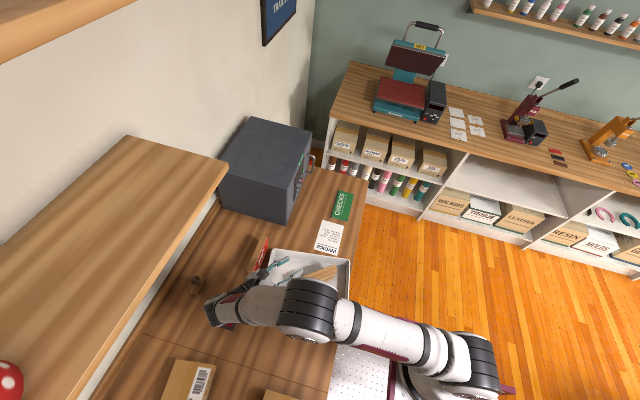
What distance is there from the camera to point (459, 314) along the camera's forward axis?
6.200 feet

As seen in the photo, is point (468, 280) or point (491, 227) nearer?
point (468, 280)

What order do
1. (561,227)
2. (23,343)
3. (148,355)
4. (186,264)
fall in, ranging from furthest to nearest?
(561,227), (186,264), (148,355), (23,343)

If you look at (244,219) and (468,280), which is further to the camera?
(468,280)

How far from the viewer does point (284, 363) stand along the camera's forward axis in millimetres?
855

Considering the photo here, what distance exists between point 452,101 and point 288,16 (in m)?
1.27

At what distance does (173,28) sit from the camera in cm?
65.3

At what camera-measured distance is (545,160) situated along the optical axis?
1648 millimetres

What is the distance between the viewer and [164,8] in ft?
2.00

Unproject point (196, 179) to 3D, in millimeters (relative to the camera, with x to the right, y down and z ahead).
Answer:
(-250, -41, 549)

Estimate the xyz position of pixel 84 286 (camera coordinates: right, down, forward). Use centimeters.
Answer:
(-35.1, 12.9, 40.5)

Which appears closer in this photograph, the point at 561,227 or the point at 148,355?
the point at 148,355

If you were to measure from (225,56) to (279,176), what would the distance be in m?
0.44

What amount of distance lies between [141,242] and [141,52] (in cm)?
41.7

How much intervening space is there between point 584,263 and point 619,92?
4.465ft

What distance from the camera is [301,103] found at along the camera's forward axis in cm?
221.6

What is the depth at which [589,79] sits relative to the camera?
1.74 m

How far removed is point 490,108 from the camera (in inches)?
76.34

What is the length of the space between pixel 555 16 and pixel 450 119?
0.69 m

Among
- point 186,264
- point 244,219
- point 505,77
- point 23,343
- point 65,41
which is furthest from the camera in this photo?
point 505,77

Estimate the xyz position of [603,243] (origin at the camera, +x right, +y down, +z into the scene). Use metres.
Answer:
(2.145, 0.329, 2.053)

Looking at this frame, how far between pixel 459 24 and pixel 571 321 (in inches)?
86.61

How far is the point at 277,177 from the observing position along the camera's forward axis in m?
0.98
